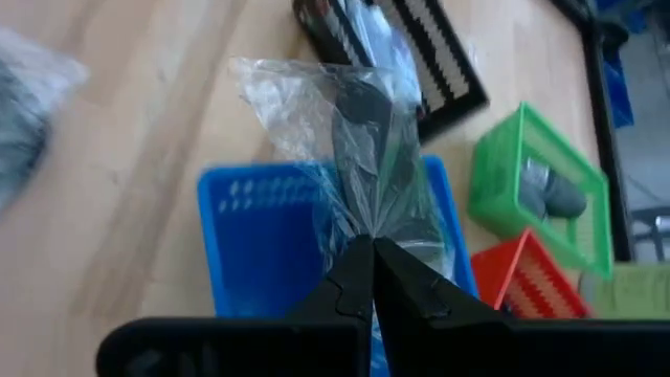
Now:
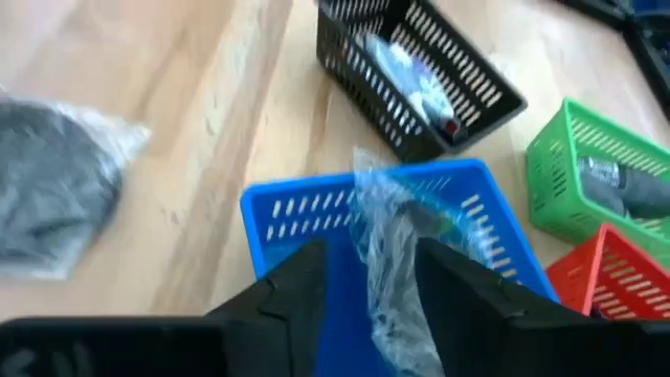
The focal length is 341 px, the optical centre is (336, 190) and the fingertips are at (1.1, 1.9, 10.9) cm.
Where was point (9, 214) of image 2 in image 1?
out of view
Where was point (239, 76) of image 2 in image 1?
[201, 14]
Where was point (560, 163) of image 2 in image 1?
[504, 165]
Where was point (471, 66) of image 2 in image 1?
[447, 51]
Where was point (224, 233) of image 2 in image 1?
[172, 197]
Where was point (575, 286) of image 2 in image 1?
[493, 278]
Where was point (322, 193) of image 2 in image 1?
[282, 176]
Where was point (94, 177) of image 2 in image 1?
[13, 122]
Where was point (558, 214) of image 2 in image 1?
[492, 210]
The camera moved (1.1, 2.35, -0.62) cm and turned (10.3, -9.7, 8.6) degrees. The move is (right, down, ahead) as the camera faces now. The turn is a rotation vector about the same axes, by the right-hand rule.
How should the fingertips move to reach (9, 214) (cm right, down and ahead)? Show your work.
Match in image 1: out of view, so can't triangulate
Estimated depth ≈ 14.4 cm
Right of the camera ≈ -14.0 cm
Down from the camera ≈ 1.0 cm
Offset = (right, down, depth) − fingertips = (-14.0, 1.0, 14.4) − (1.1, 1.9, 10.9) = (-15.1, -0.9, 3.5) cm
Would closing now pinch that exact spot? no
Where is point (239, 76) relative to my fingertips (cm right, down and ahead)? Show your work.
Match in image 1: (201, 14)
Lens distortion: small
With the camera's turn undone = (201, 14) rotated by (-10.3, 9.7, -8.6) degrees = (253, 108)
Parallax in y = 108 − 76 = 32 px
Pixels from centre = 108 − 190 = -82 px
Depth = (focal length × move down − pixels from centre × move ahead) ÷ parallax = (341 × 2.35 − (-82) × (-0.62)) ÷ 32 = (801.35 − 50.84) ÷ 32 = 750.51 ÷ 32 = 23.5 cm
Right of the camera = (x − centre x) × depth ÷ focal length = (239 − 336) × 23.5 ÷ 341 = -6.7 cm
Down from the camera = (y − centre y) × depth ÷ focal length = (76 − 190) × 23.5 ÷ 341 = -7.9 cm
Offset = (right, down, depth) − fingertips = (-6.7, -7.9, 23.5) − (1.1, 1.9, 10.9) = (-7.8, -9.8, 12.6) cm
Would closing now pinch that exact spot? no
